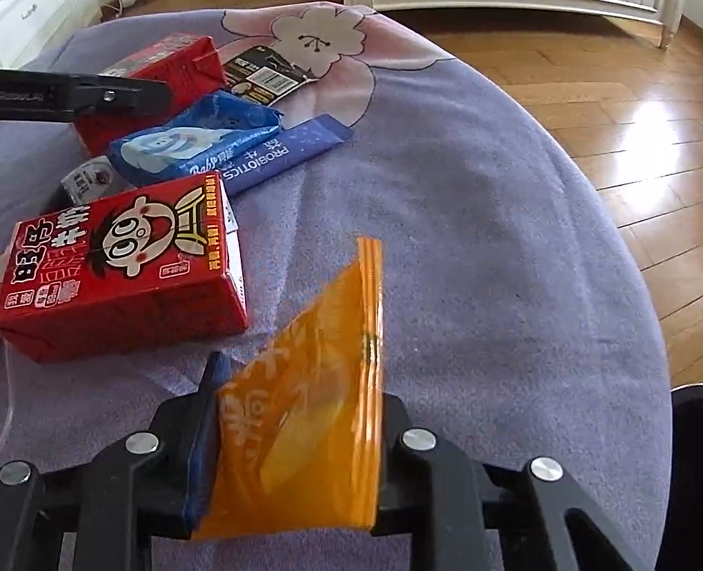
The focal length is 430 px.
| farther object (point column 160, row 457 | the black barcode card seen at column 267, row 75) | the black barcode card seen at column 267, row 75 |
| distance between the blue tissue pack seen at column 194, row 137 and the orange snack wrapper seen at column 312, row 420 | 12.9 cm |
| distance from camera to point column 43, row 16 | 104.0 cm |
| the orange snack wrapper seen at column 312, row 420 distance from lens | 7.9 cm |
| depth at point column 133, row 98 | 15.7 cm |
